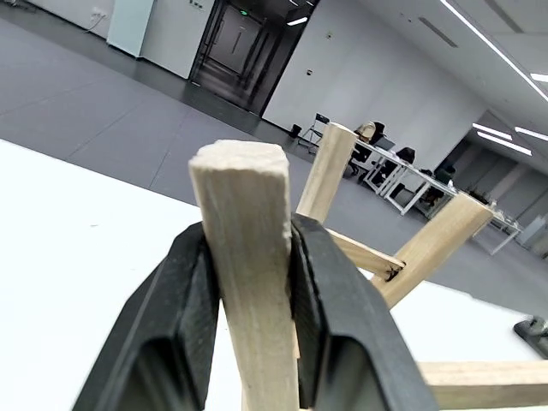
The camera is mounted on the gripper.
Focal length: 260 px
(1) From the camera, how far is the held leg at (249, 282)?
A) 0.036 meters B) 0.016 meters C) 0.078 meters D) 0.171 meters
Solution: C)
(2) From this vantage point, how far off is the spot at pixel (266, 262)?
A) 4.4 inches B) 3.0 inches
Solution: B)
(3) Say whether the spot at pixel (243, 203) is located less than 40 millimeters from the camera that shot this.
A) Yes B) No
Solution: B)
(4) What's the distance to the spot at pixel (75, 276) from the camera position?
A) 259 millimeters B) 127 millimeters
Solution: A)
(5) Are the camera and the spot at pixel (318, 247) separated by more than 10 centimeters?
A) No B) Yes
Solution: A)
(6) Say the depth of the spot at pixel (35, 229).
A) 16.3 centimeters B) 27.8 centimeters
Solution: B)
